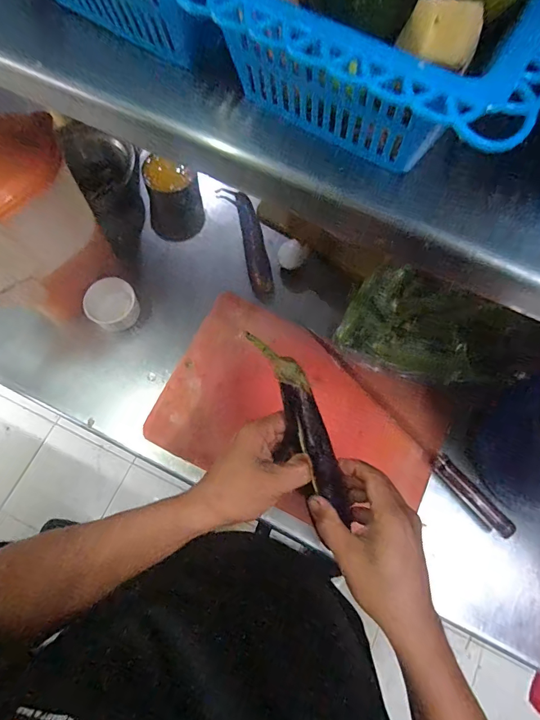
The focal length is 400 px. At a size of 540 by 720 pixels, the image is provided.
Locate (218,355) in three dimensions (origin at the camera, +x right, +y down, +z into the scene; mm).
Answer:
(-72, -7, 555)

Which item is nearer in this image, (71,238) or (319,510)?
(319,510)

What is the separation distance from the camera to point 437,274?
0.487m

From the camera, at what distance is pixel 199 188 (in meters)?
0.627

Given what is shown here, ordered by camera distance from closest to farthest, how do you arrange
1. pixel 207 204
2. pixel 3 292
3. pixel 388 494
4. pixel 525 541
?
1. pixel 388 494
2. pixel 3 292
3. pixel 525 541
4. pixel 207 204

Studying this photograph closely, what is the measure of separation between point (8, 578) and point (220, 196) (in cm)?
54.9

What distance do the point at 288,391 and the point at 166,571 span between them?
0.191 metres

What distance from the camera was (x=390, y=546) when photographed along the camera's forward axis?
1.014 ft

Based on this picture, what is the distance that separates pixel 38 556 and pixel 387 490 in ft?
0.947

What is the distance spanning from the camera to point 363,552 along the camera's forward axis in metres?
0.311

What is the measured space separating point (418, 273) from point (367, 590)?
0.359 m

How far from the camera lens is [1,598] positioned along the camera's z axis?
0.307 metres

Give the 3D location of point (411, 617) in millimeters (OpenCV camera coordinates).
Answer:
(106, 194, 300)

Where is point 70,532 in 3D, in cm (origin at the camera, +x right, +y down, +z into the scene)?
(-16.8, 14.6, 33.5)

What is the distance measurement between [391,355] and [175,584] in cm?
35.7

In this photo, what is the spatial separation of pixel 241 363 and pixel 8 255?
11.78 inches

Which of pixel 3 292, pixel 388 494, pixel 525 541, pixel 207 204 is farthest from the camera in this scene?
pixel 207 204

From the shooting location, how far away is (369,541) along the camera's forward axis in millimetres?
311

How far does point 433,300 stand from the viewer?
0.492 meters

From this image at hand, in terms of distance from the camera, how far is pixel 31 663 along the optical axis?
301 millimetres

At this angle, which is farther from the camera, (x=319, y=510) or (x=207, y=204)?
(x=207, y=204)

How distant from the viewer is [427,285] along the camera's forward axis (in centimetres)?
49.2

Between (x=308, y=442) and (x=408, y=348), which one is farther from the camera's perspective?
(x=408, y=348)
